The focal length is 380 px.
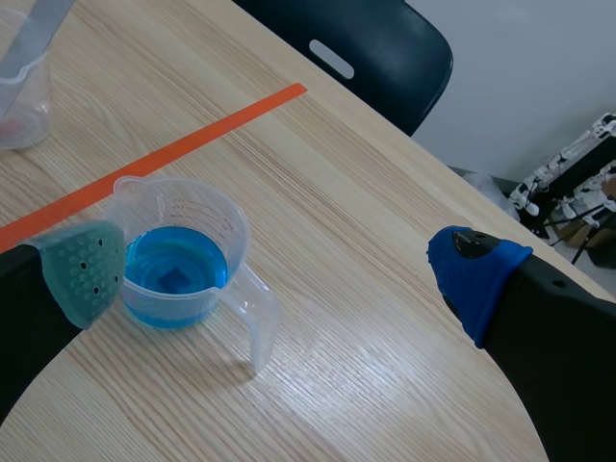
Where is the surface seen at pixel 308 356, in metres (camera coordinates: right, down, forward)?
(-0.005, 0.110, 0.323)

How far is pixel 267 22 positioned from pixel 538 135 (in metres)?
1.359

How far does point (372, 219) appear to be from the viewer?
0.437 meters

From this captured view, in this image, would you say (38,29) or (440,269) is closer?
(440,269)

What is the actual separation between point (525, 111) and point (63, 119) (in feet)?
5.250

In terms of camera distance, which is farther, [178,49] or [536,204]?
[536,204]

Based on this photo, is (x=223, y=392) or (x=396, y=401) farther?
(x=396, y=401)

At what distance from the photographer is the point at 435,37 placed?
62.6 cm

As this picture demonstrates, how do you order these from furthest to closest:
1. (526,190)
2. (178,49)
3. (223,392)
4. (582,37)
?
(526,190) → (582,37) → (178,49) → (223,392)

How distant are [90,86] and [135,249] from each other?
23.4cm

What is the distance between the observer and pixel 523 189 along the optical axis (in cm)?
179.6

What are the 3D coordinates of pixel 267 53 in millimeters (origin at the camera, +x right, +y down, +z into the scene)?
(-69, -257, 549)

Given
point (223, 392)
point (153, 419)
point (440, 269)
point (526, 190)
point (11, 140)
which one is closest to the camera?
point (440, 269)

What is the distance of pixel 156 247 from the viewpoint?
292 mm

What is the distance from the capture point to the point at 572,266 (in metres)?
0.523

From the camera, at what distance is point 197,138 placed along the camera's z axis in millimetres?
413

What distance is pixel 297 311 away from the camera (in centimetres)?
34.2

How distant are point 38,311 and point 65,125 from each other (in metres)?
0.356

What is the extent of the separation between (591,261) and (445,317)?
80.40 inches

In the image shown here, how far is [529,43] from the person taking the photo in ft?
4.091

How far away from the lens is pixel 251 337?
29.5cm

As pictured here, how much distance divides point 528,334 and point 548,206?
2.056m

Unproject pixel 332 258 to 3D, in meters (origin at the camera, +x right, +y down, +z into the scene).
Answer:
(0.019, 0.030, 0.388)
